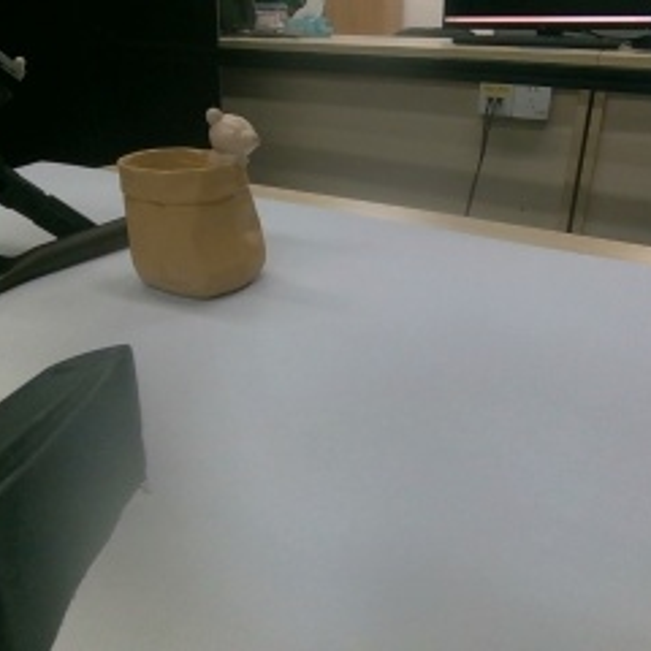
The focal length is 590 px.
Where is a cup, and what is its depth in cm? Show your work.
Location: (193, 221)
Opposite edges: (127, 231), (256, 212)
Size in pixels = sqrt((256 - 127)^2 + (231 - 212)^2) = 130 px
Real size: about 7.8 cm
Depth = focal length * real size / size in pixels = 590 * 7.8 / 130 = 35.4 cm
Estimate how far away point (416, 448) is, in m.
0.243
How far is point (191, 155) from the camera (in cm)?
38.8
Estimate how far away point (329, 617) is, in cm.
17.7
